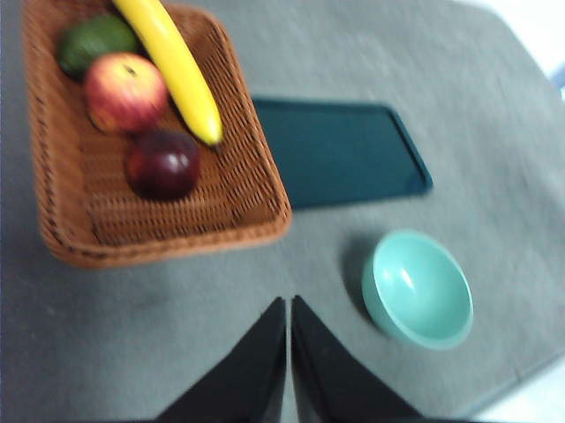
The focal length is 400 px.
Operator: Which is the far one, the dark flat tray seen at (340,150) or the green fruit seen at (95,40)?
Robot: I think the dark flat tray.
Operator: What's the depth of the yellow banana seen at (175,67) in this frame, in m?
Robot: It's 0.401 m away.
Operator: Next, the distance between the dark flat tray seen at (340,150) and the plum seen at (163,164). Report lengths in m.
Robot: Somewhere around 0.261 m.
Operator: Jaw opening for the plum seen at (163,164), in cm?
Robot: 6.1 cm
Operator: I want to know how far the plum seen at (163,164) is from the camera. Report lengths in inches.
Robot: That's 13.2 in.
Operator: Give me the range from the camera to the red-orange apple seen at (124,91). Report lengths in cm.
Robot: It's roughly 34.4 cm from the lens.
